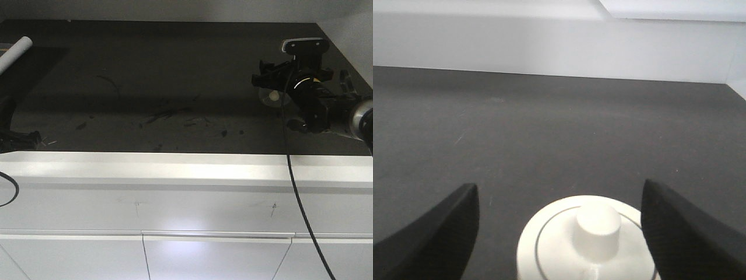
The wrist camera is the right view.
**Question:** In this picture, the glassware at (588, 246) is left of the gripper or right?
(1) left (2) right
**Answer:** 2

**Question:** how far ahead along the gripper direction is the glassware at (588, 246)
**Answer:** 0.9 cm

